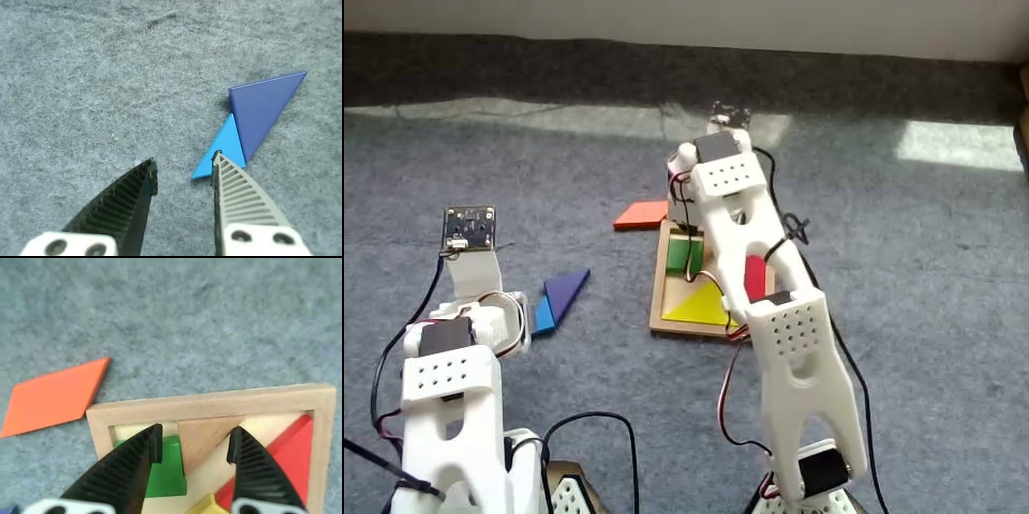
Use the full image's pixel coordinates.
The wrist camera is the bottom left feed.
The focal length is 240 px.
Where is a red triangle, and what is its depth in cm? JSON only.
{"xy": [280, 453], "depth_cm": 12.3}
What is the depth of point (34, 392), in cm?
12.1
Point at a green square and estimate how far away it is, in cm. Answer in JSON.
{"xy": [166, 474], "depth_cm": 12.9}
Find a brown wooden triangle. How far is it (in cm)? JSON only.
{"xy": [205, 437], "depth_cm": 12.5}
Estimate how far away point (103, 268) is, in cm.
10.6
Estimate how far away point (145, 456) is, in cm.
10.2
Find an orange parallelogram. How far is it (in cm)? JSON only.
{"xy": [54, 398], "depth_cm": 12.1}
